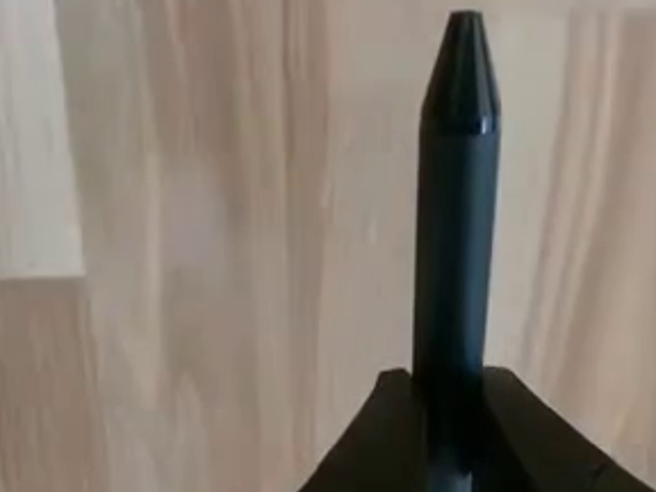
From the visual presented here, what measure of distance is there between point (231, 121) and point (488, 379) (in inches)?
3.41

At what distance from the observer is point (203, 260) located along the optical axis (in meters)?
0.17

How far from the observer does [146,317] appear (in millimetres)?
170

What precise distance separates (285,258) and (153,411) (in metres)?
0.05

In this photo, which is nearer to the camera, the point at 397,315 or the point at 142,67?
the point at 142,67

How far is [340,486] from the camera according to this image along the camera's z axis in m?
0.07

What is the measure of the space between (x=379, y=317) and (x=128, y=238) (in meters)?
0.06

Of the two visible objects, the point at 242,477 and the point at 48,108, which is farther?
the point at 242,477

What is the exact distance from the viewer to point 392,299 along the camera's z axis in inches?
6.85

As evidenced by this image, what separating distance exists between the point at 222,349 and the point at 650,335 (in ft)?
0.35

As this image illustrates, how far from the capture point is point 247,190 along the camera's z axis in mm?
163

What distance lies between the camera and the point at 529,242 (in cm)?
17.3

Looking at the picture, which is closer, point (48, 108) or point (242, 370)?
point (48, 108)

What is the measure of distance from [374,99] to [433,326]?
3.07 inches

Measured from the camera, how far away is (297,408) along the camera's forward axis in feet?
0.59

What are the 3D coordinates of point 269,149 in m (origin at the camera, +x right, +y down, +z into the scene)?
(-0.012, -0.021, 0.161)

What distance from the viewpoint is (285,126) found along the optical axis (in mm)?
160

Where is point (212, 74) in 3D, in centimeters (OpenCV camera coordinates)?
(-2.4, -3.5, 15.5)

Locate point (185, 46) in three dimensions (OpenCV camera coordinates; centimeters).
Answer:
(-2.9, -4.0, 15.3)

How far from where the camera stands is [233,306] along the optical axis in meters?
0.17
